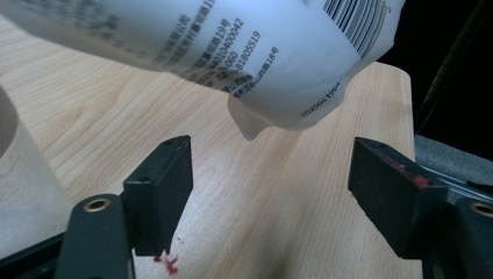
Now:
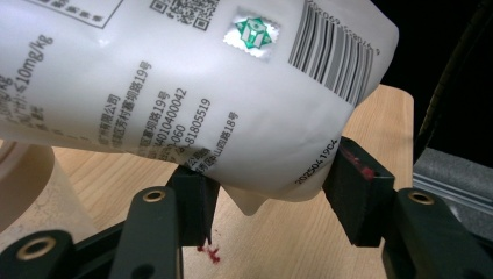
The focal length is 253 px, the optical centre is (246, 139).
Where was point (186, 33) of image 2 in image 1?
out of view
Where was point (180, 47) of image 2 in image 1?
out of view
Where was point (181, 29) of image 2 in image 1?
out of view
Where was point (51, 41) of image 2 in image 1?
out of view
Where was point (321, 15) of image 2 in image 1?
out of view
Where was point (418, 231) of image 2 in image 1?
on the gripper
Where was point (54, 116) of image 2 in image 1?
moved
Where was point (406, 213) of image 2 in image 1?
on the gripper
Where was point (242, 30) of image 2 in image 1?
out of view
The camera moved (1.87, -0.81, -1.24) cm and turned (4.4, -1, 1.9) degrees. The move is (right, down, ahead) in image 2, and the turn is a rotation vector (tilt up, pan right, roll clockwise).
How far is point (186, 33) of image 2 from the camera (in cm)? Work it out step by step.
In image 1: out of view, so can't triangulate
Estimated depth ≈ 6.7 cm
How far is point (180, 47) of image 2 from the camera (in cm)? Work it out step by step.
In image 1: out of view, so can't triangulate
Estimated depth ≈ 6.6 cm
